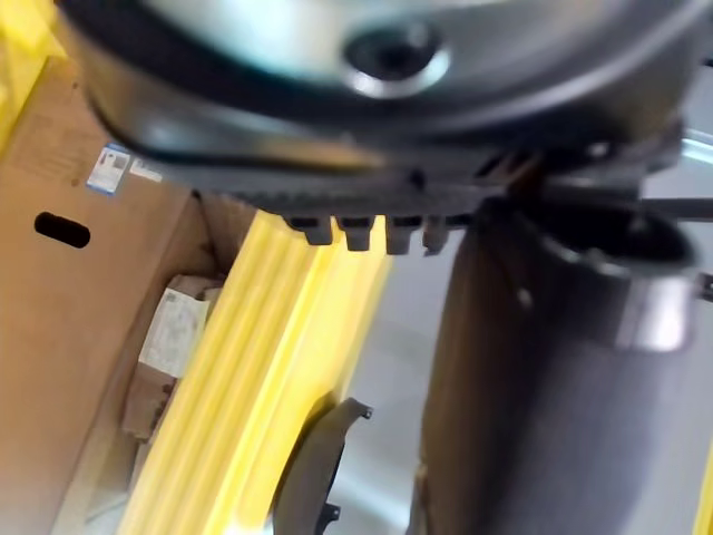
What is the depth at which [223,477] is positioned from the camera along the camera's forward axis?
0.571 feet

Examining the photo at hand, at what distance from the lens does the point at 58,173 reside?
16.79 inches

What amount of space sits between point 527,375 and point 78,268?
1.767 ft

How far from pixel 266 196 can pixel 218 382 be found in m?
0.148

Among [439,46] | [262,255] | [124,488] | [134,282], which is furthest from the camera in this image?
[124,488]

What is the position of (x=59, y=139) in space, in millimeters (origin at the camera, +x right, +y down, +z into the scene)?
(-406, -197, 426)

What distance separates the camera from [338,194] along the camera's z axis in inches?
2.54

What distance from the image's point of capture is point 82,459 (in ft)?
1.326

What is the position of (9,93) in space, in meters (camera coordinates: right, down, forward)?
(-0.473, -0.259, 0.415)

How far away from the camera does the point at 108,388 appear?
0.406 metres

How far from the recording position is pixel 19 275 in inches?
16.48

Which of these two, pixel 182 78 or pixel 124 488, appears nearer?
pixel 182 78

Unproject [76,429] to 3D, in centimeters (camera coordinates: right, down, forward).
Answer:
(-35.9, 16.9, 40.3)

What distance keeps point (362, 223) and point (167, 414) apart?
0.537 ft

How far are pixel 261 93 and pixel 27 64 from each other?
25.34 inches

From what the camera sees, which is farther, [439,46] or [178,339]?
[178,339]

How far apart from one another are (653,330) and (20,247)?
62.0 centimetres

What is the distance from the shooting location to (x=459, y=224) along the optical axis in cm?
9.5

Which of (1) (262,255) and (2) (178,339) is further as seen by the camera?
(2) (178,339)

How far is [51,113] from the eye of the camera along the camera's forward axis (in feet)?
1.401

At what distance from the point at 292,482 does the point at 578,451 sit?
1.048 feet

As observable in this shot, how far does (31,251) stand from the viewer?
420 mm

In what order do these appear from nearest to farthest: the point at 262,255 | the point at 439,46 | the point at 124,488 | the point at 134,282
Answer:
the point at 439,46 → the point at 262,255 → the point at 134,282 → the point at 124,488
